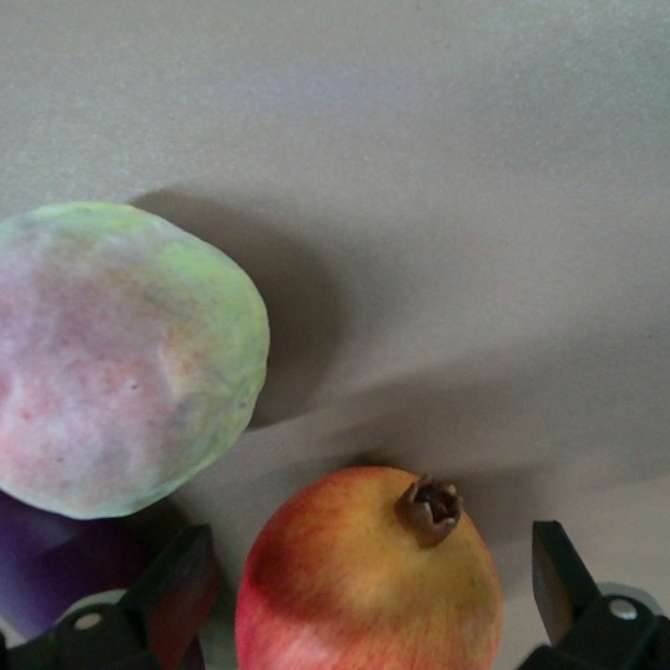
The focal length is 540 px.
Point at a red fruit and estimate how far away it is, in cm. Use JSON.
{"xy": [367, 575], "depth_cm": 13.1}
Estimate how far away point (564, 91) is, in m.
0.145
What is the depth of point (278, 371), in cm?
17.0
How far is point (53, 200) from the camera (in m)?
0.152
